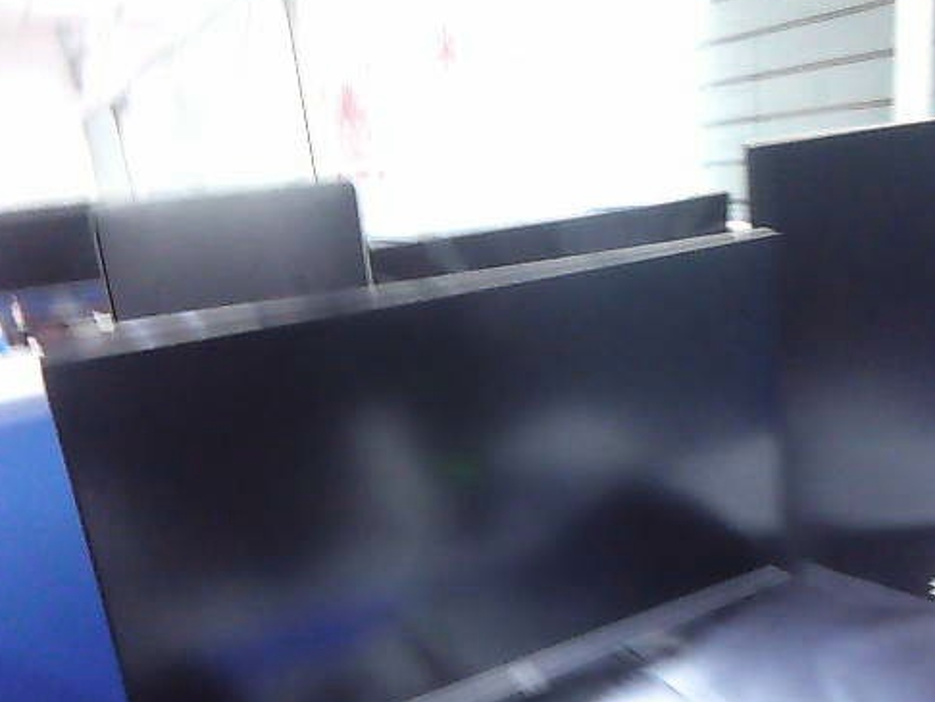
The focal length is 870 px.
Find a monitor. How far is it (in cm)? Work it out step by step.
Location: (199, 250)
Edge pixels: (105, 264), (360, 229)
Span in the image = √((360 - 105)² + (264 - 229)²) = 257 px
Physical span ≈ 27.5 cm
Distance = focal length · physical span / span in the image = 870 · 27.5 / 257 = 93.1 cm
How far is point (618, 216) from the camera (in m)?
1.019
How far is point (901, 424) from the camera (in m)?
0.944
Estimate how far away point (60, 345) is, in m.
0.560
